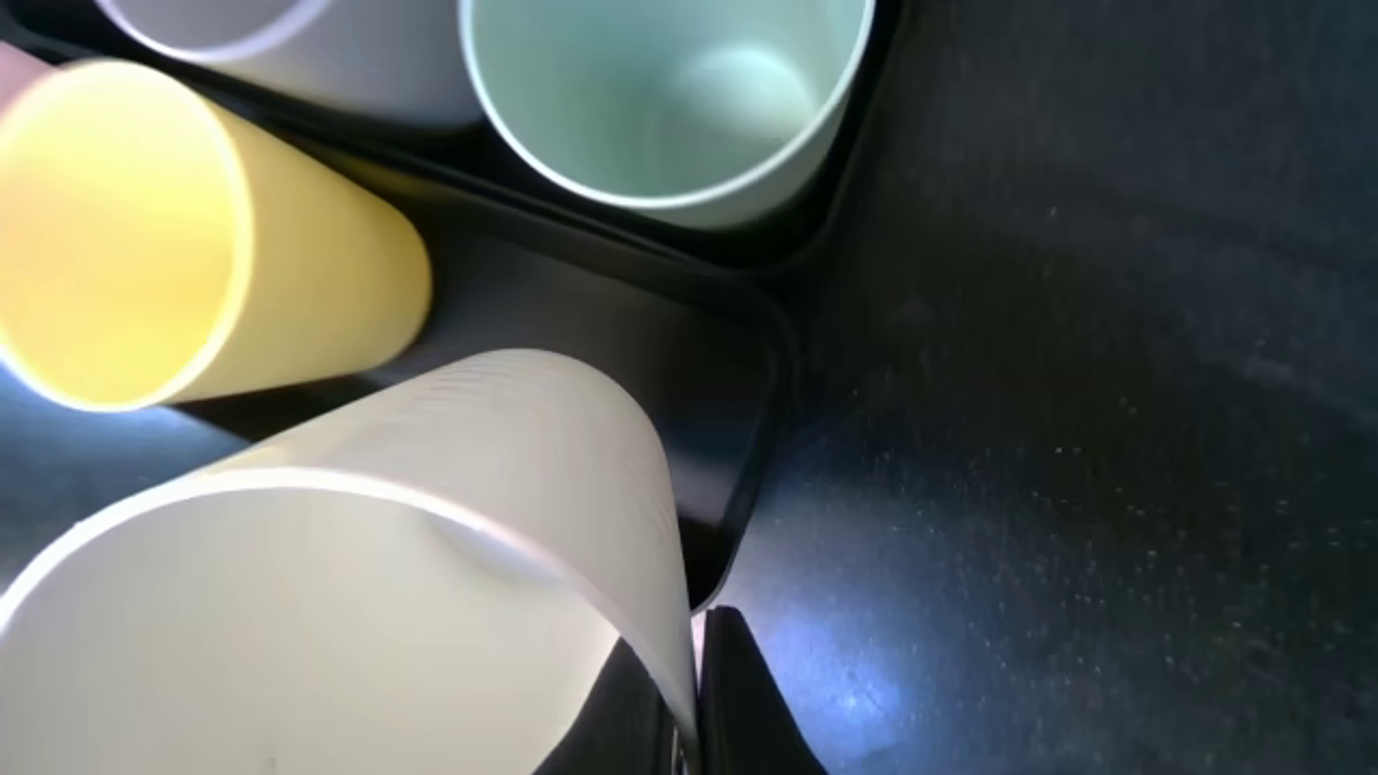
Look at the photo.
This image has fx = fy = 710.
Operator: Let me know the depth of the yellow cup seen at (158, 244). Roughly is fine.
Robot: 7 inches.
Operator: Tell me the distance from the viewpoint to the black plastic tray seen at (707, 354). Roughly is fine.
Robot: 8 inches.
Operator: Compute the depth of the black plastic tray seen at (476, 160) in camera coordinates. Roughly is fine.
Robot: 8 inches.
